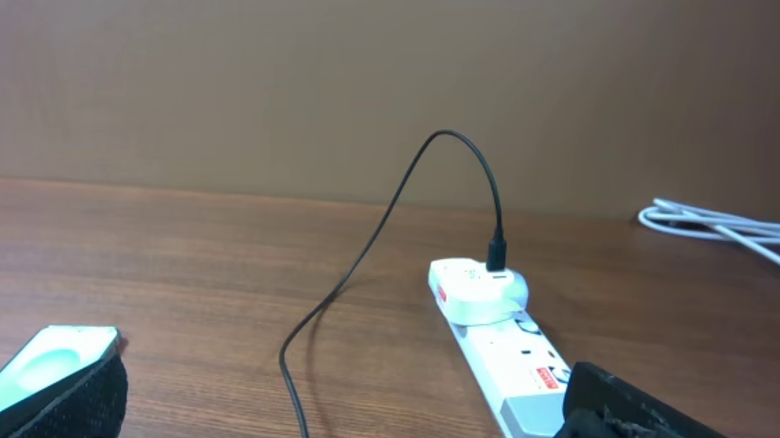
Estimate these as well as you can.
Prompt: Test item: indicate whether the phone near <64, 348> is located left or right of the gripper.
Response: left

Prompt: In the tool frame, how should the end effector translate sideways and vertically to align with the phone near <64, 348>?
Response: 221 mm left / 170 mm down

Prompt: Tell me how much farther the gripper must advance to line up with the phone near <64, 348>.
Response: 204 mm

